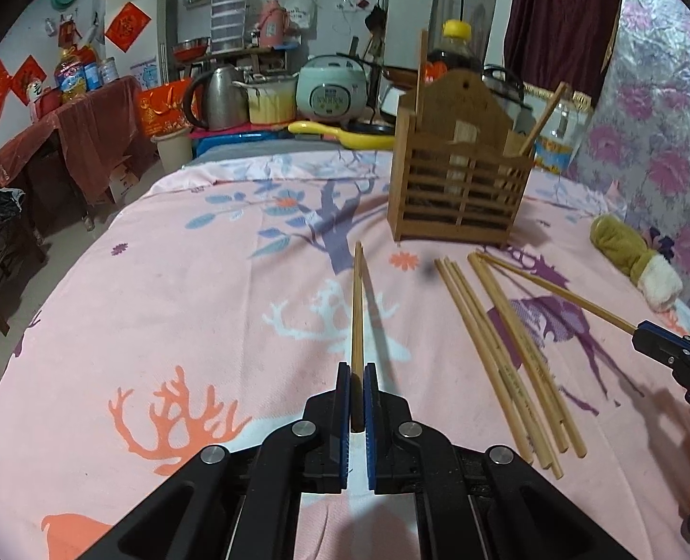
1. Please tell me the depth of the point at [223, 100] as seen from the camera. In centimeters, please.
73.2 cm
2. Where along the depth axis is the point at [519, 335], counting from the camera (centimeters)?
20.6 cm
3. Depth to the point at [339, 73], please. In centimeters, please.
68.2 cm
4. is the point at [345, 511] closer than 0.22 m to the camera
yes
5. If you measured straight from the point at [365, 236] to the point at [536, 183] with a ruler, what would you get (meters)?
0.479 m
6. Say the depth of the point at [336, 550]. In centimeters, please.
9.6 cm
